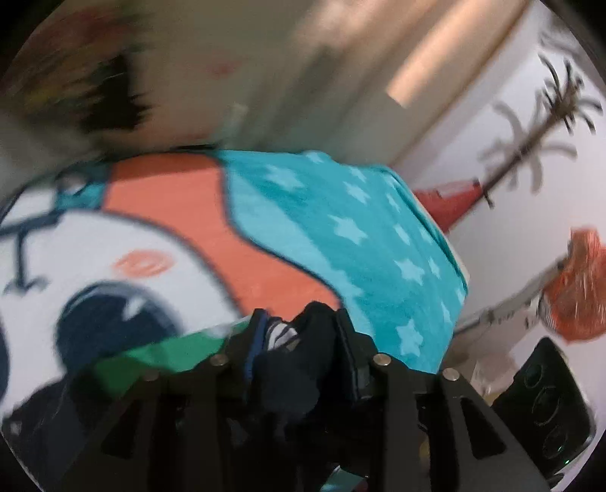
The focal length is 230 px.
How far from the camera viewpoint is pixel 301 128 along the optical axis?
0.34 meters

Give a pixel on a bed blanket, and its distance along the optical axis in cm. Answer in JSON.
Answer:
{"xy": [341, 227], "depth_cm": 30.4}

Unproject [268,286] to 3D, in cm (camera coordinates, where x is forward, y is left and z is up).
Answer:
(19.7, 2.8, -2.8)

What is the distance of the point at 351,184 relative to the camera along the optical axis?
1.309 feet

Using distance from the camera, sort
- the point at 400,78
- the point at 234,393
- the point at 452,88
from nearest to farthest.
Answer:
the point at 234,393 < the point at 400,78 < the point at 452,88

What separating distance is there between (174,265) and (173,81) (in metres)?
0.14

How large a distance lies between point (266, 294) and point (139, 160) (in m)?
0.19

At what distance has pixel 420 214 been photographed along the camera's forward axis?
522 millimetres

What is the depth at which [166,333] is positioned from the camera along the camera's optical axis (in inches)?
5.15

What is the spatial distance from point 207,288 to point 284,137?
28.5 cm

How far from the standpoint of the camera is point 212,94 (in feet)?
0.52

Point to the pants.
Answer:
(288,375)

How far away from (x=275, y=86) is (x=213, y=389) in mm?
318

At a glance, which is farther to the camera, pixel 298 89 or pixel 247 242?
pixel 298 89

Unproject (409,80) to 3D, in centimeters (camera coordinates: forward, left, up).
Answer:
(34.7, -22.9, 36.4)

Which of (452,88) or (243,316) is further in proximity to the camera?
(452,88)

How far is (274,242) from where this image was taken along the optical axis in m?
0.23

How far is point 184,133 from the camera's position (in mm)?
195

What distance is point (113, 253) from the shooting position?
5.28 inches
